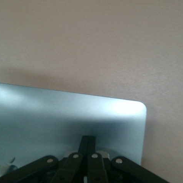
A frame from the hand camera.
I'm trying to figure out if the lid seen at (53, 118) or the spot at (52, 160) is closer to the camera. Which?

It's the spot at (52, 160).

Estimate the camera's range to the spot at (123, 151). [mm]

Depth: 158 mm.

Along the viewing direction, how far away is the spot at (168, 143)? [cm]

Approximately 15.9 cm.

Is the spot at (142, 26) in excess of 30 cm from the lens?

No.

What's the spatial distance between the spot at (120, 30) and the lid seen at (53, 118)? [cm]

Roughly 13.8 cm.

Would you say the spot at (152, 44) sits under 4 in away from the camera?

No.

